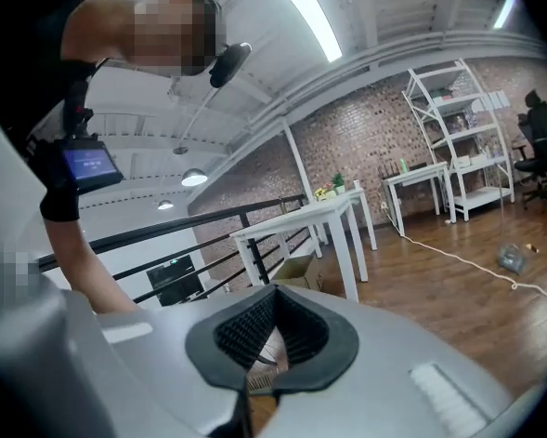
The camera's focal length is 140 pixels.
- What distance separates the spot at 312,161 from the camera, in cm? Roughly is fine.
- 239 cm
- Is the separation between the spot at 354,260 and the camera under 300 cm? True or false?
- True
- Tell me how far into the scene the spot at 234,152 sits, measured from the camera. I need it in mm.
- 3455 mm
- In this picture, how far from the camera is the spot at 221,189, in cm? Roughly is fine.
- 405 cm
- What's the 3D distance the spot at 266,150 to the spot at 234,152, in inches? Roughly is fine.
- 43 in
